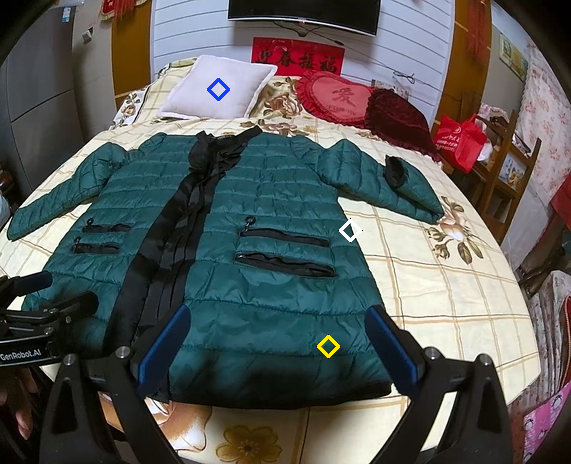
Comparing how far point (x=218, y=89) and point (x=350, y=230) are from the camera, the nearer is point (x=350, y=230).
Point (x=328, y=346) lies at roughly 16.7cm from the camera.
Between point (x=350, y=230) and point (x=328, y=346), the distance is 16.5cm.
